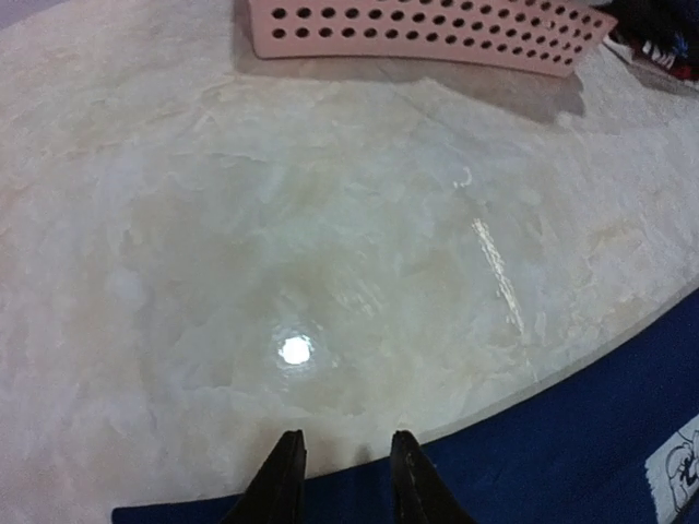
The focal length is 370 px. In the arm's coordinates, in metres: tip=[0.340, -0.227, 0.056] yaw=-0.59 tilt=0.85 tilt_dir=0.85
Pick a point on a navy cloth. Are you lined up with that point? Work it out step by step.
Navy cloth: pixel (561, 457)
Where the gripper would land if lowered vertically: (328, 435)
Error right in the picture ≈ 0.115 m
Error up in the picture ≈ -0.021 m
Picture right, in the arm's axes = (cos(yaw), sin(yaw)) = (cos(-0.59), sin(-0.59)) = (0.831, -0.556)
Picture up, in the arm's axes = (-sin(yaw), cos(yaw)) = (0.556, 0.831)
Move = error right * picture right + error up * picture up = 0.115 * (0.831, -0.556) + (-0.021) * (0.556, 0.831) = (0.084, -0.081) m
Target = tip + move = (0.340, -0.227) + (0.084, -0.081) = (0.424, -0.308) m
Length of the move = sqrt(0.084^2 + (-0.081)^2) = 0.117 m
Lined up (within 0.02 m)? 0.117 >= 0.02, so no
